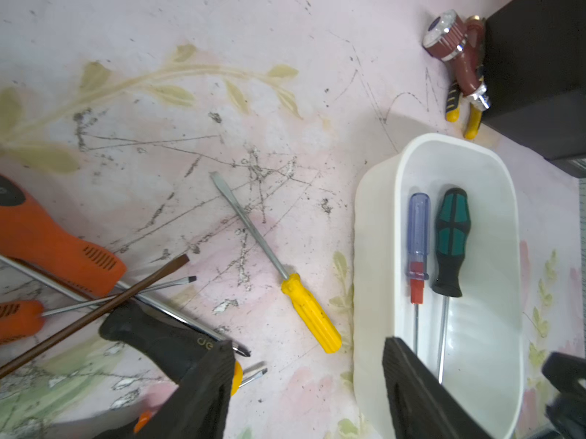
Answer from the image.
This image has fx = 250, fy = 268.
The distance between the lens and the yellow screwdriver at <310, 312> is 7.6 inches.
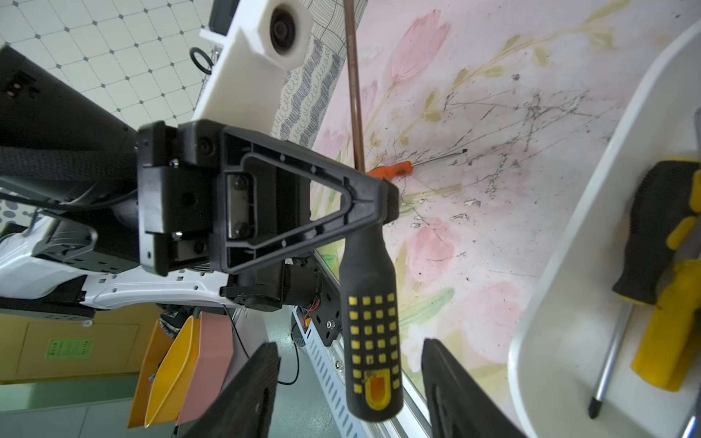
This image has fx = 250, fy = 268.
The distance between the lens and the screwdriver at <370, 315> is 3.9 inches.
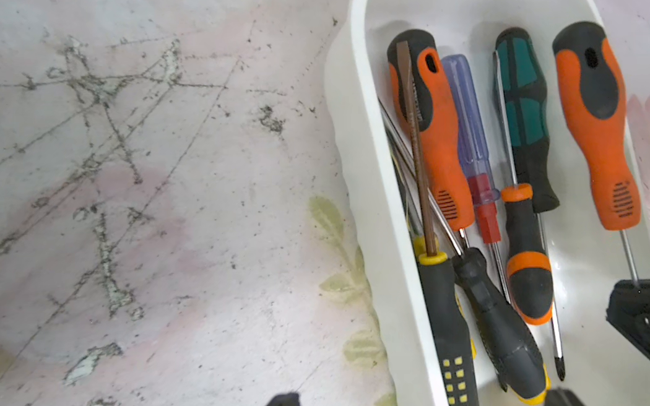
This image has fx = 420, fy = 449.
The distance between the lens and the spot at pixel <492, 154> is 9.8 inches.
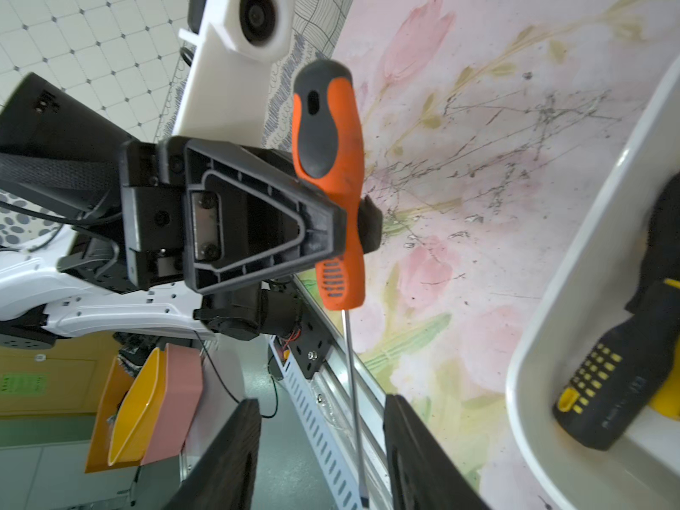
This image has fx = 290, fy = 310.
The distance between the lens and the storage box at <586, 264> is 6.7 inches.
